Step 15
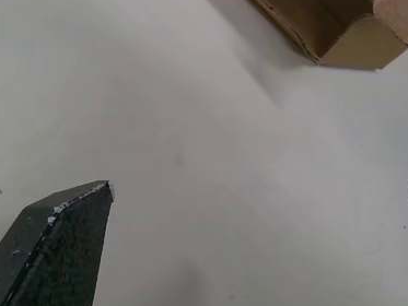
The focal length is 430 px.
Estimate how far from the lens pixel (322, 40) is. 0.193 meters
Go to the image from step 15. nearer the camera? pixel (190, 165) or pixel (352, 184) pixel (190, 165)
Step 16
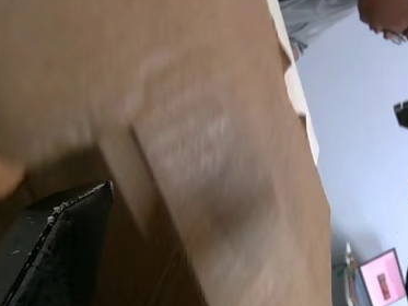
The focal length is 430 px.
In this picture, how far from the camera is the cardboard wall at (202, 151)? 0.093 meters
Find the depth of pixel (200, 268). 0.093 meters
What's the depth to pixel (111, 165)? 0.084 meters
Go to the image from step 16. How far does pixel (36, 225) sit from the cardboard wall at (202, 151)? 0.037 meters
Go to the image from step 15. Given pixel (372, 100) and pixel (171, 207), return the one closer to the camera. pixel (171, 207)
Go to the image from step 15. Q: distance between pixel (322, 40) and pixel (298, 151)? 0.059 meters
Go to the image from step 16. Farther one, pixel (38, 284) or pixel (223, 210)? pixel (223, 210)
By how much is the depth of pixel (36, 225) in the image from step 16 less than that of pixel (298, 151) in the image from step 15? 0.094 meters
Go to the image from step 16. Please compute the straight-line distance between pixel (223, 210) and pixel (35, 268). 0.044 meters
